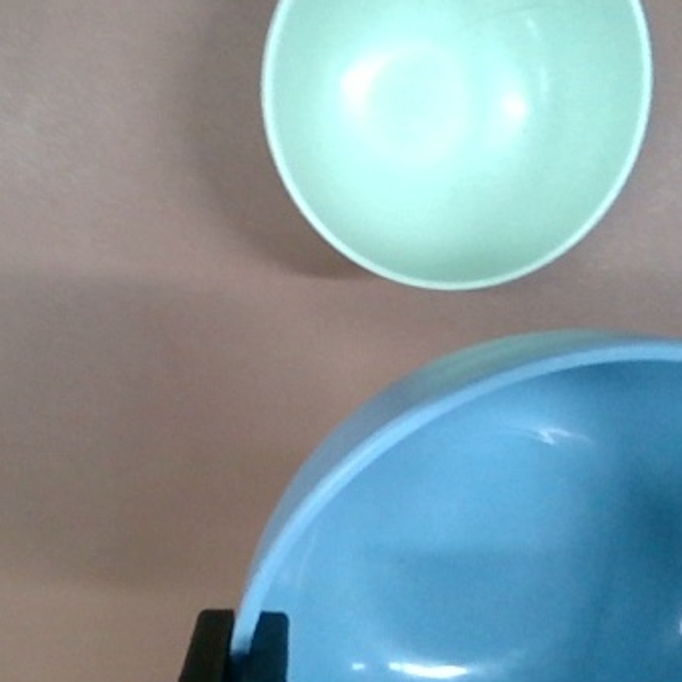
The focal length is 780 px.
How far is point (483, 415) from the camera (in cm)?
17.7
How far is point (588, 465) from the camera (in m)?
0.184
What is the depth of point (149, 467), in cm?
34.6
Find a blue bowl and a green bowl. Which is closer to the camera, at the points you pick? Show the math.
Blue bowl: at (612, 554), depth ≈ 19.1 cm
Green bowl: at (455, 71), depth ≈ 30.8 cm
Compare the depths: 19.1 < 30.8
Closer to the camera: blue bowl
